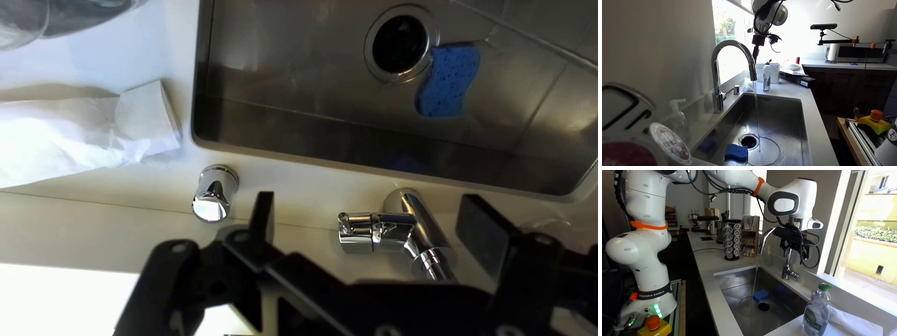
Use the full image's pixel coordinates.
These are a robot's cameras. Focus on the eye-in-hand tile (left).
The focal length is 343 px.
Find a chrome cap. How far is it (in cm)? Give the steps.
Pixel: (214, 193)
Endpoints: (207, 223), (223, 165)
Apparent span = sqrt((223 - 207)**2 + (223 - 165)**2) = 60 px
True span ~ 7.0 cm
Distance from the camera = focal length * true span / apparent span = 343 * 7.0 / 60 = 40.0 cm
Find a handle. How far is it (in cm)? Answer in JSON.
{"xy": [346, 225], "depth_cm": 38.8}
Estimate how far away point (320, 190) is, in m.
0.441
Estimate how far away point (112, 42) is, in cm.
32.3
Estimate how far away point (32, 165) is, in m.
0.336
